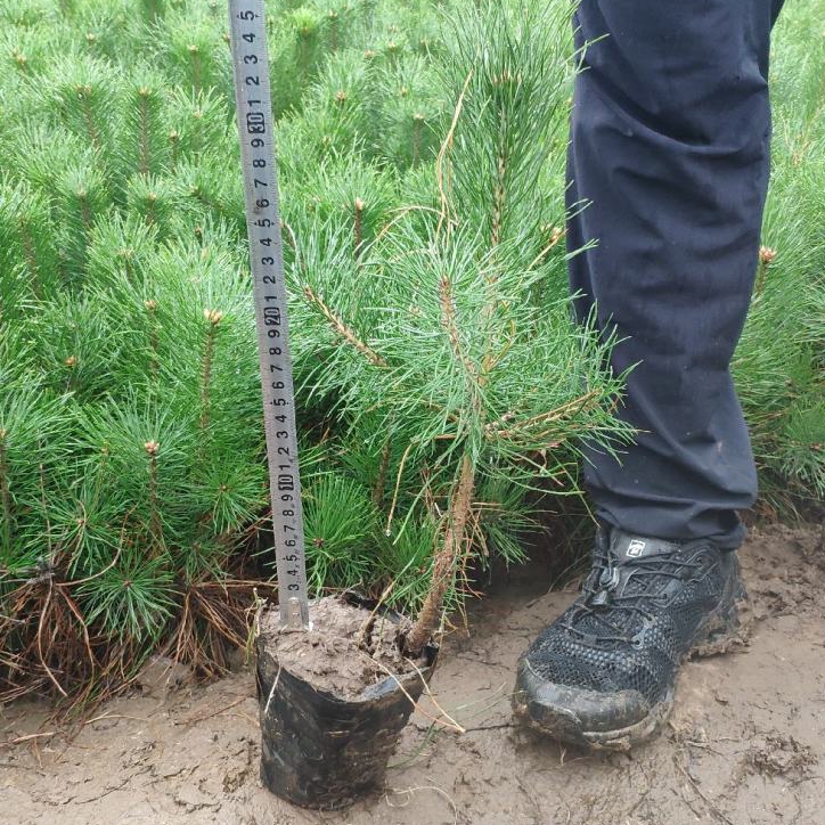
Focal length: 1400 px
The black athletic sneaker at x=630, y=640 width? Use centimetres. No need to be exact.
I'd estimate 9cm.

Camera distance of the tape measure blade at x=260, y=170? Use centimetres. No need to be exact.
It's 72cm away.

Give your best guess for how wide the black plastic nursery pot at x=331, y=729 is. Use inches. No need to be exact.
5in

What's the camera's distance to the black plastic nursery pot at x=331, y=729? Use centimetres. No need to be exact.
It's 83cm away.

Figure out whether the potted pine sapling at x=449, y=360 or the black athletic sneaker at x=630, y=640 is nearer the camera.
The potted pine sapling, I think.

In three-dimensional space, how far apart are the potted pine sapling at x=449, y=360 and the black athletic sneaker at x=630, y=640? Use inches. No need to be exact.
Roughly 12in in a straight line.

